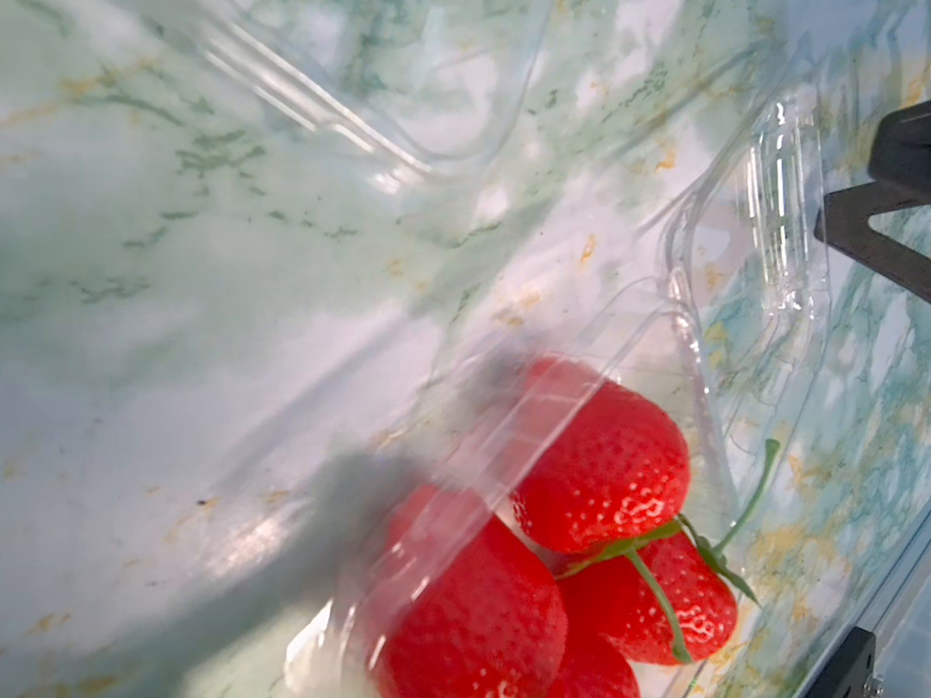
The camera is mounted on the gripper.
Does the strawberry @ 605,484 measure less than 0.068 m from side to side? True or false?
true
